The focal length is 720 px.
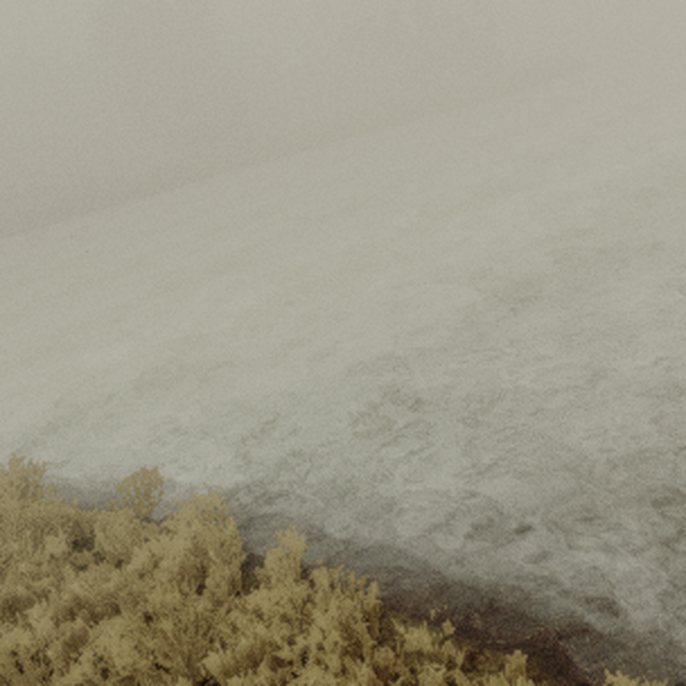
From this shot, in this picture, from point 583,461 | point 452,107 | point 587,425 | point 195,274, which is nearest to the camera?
point 583,461

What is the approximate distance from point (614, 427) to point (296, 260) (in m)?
12.6

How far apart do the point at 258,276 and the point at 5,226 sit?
33559 millimetres

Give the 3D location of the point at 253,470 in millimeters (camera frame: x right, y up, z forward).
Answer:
(-971, -1359, 8369)

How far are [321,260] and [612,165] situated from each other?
800cm

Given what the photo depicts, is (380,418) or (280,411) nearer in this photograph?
(380,418)

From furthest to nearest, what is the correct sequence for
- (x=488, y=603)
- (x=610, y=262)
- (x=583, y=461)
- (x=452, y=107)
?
1. (x=452, y=107)
2. (x=610, y=262)
3. (x=583, y=461)
4. (x=488, y=603)

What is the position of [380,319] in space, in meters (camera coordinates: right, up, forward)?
(0.64, 0.45, 12.00)

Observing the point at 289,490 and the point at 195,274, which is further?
the point at 195,274

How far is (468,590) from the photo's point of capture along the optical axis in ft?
18.2

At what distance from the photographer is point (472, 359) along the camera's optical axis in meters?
9.36

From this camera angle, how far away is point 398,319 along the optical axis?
11.7m

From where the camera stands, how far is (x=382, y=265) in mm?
15437

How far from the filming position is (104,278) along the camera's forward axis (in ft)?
81.3

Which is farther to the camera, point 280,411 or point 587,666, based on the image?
point 280,411

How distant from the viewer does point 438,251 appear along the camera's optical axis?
15073 millimetres

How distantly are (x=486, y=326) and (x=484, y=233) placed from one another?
559 centimetres

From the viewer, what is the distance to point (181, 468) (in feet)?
29.3

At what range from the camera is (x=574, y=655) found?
15.5 feet

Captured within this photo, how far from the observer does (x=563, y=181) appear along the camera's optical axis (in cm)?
1803

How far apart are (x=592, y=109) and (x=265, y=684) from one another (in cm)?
3069

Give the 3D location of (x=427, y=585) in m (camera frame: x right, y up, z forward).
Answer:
(0.65, -1.79, 5.72)

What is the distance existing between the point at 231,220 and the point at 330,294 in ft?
52.4
